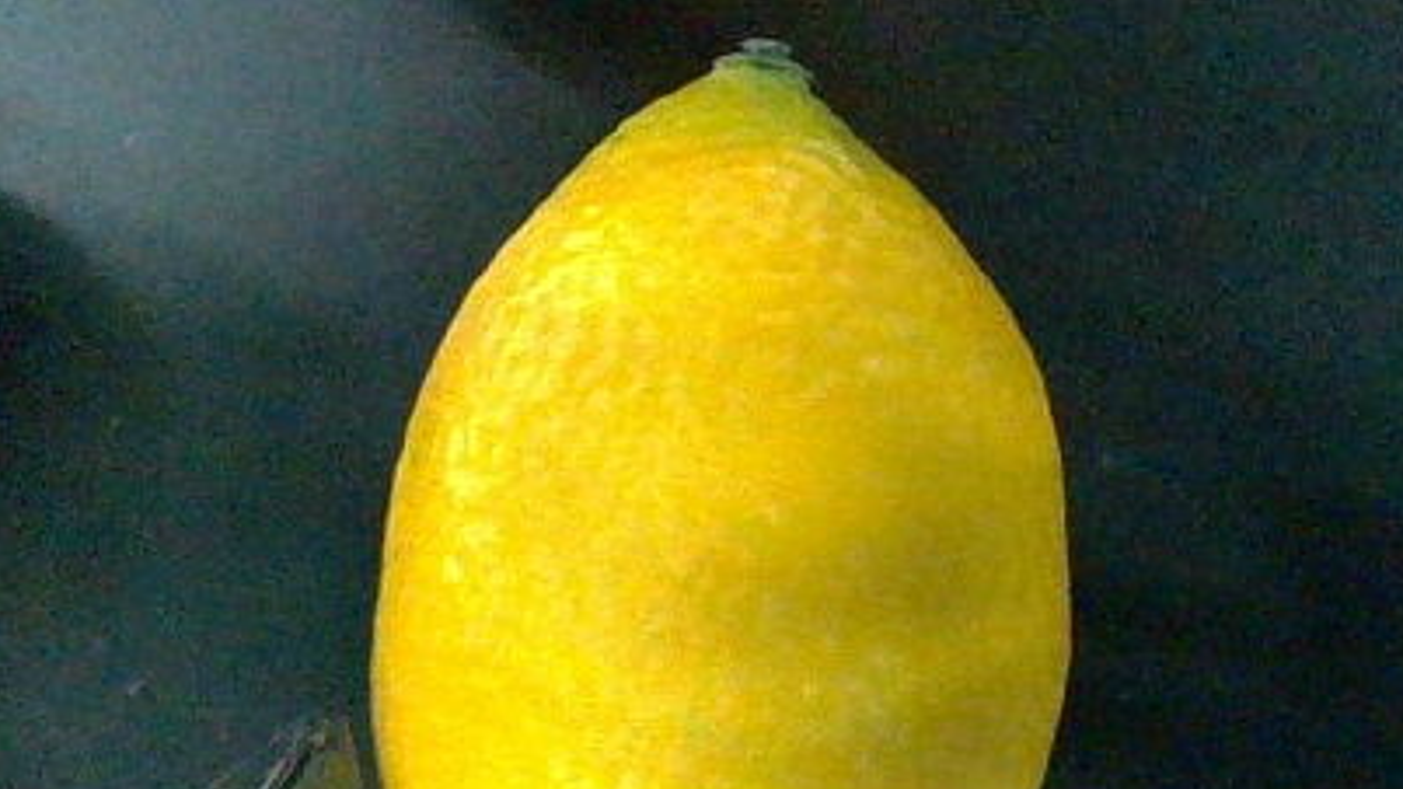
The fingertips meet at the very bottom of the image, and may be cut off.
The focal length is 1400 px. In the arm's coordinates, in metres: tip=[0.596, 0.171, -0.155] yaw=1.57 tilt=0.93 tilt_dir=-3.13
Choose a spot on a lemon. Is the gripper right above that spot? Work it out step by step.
Lemon: at (727, 588)
Going straight down, the gripper lands at: (931, 786)
Error right in the image: about -0.016 m
Error up in the image: about 0.013 m
Image right, in the arm's axes = (cos(yaw), sin(yaw)) = (cos(1.57), sin(1.57)) = (0.001, 1.000)
Image up, in the arm's axes = (-sin(yaw), cos(yaw)) = (-1.000, 0.001)
Move = error right * image right + error up * image up = -0.016 * (0.001, 1.000) + 0.013 * (-1.000, 0.001) = (-0.013, -0.016) m
Goal = tip + move = (0.596, 0.171) + (-0.013, -0.016) = (0.583, 0.155) m
Distance to move = sqrt((-0.013)^2 + (-0.016)^2) = 0.021 m
Lined up (within 0.02 m)? 0.021 >= 0.02, so no
